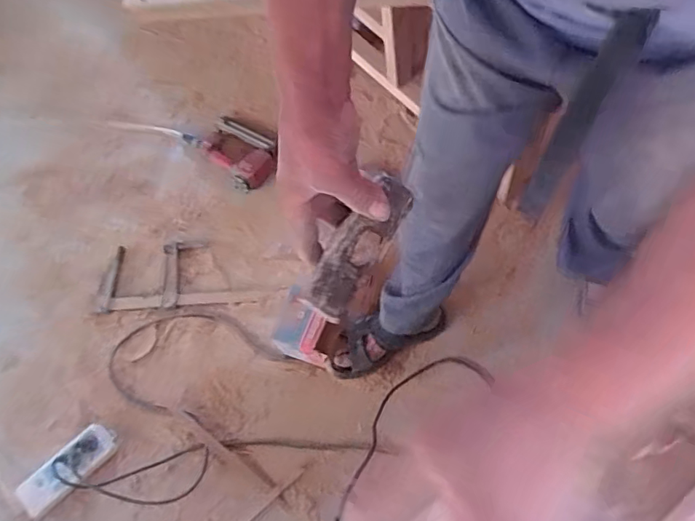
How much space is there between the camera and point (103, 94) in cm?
148.0

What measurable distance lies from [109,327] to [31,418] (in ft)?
0.769

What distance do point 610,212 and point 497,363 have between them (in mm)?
475

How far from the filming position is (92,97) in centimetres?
146.5

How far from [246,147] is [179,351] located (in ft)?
1.885

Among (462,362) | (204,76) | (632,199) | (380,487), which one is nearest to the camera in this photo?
(632,199)

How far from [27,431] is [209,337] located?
1.322 feet

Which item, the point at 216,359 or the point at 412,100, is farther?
the point at 412,100

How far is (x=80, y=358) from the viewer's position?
127.0 centimetres

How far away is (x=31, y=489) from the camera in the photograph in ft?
3.560

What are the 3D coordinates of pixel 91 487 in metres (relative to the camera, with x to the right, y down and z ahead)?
(-0.503, 0.448, 1.072)

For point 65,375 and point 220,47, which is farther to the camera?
point 220,47

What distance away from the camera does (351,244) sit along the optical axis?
16.61 inches

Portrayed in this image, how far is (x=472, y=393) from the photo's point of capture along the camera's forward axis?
110.1 centimetres

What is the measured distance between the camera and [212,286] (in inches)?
50.91

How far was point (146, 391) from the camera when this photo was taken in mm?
1168

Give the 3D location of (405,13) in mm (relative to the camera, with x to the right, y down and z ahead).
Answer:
(143, -598, 1259)

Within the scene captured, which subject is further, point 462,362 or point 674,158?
point 462,362

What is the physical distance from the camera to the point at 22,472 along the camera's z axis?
112.1 centimetres

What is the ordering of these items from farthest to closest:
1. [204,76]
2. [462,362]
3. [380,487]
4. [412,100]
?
[204,76]
[412,100]
[462,362]
[380,487]

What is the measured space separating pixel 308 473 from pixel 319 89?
0.870m

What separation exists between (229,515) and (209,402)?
0.230 m

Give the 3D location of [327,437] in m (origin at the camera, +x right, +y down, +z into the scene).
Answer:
(-0.039, 0.370, 1.097)
